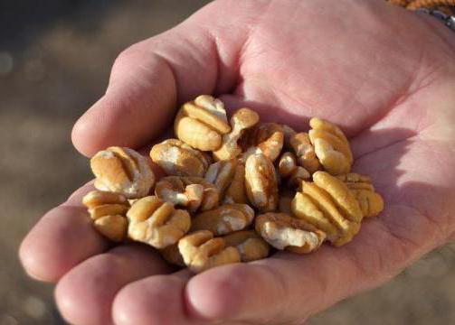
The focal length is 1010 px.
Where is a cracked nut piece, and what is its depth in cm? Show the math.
Position in the image: (328, 208)
Edge pixels: (303, 181), (355, 234)
Size in pixels = √((355 − 303)² + (234 − 181)²) = 74 px
Physical size ≈ 2.5 cm
Depth = focal length × physical size ÷ size in pixels = 1010 × 2.5 ÷ 74 = 34.1 cm
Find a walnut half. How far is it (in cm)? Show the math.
Position in the image: (205, 251)
Edge pixels: (178, 246), (240, 256)
Size in pixels = √((240 − 178)² + (256 − 246)²) = 63 px
Physical size ≈ 2.0 cm
Depth = focal length × physical size ÷ size in pixels = 1010 × 2.0 ÷ 63 = 32.1 cm
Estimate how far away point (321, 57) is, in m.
0.427
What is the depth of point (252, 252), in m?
0.330
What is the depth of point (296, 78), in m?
0.423
